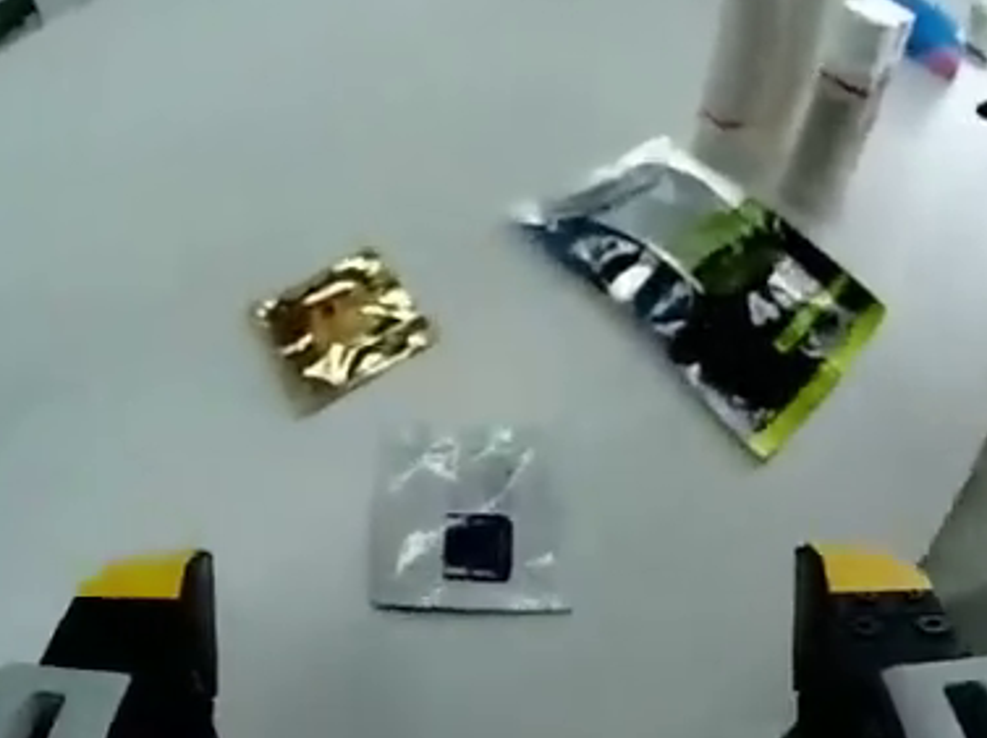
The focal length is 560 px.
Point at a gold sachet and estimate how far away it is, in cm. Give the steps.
Location: (344, 325)
Opposite edges: (283, 359), (407, 291)
Size in pixels = sqrt((407 - 283)^2 + (359 - 291)^2) = 141 px
True size ≈ 6.0 cm
Distance = focal length * true size / size in pixels = 560 * 6.0 / 141 = 23.8 cm
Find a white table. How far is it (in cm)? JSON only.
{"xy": [121, 150], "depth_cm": 32.3}
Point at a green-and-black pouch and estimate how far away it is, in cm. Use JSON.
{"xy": [716, 286], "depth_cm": 23.0}
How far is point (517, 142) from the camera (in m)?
0.30
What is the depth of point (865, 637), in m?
0.06
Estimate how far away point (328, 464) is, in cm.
18.7
